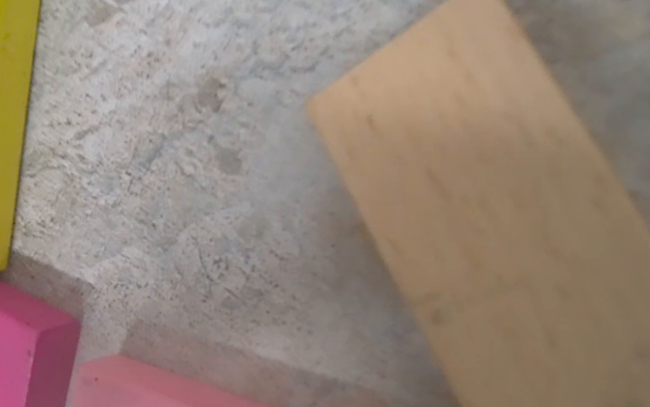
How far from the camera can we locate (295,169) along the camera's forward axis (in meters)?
0.111

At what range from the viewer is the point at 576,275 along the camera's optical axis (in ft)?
0.283

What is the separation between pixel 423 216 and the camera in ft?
0.300

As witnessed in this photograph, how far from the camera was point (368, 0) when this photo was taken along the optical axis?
10.7cm

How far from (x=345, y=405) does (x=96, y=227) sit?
0.065 meters

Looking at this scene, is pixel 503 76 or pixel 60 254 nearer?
pixel 503 76

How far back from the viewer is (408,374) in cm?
10.6

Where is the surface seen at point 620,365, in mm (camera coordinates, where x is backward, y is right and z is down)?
(-85, 36, 20)

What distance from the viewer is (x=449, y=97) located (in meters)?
0.090

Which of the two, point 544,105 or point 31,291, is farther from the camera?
point 31,291

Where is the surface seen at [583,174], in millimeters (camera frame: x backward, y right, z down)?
(-86, 31, -3)

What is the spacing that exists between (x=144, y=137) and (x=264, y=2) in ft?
0.119

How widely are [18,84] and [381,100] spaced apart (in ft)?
0.290

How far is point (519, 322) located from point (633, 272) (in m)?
0.014

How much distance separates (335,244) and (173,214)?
35 mm

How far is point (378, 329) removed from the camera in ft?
0.351

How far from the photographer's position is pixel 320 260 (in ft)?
0.360

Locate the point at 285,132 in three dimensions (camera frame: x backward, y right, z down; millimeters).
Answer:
(-112, -9, -12)

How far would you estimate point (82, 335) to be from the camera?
12.5 centimetres

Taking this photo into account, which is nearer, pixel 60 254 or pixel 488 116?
pixel 488 116

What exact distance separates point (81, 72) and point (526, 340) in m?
0.103
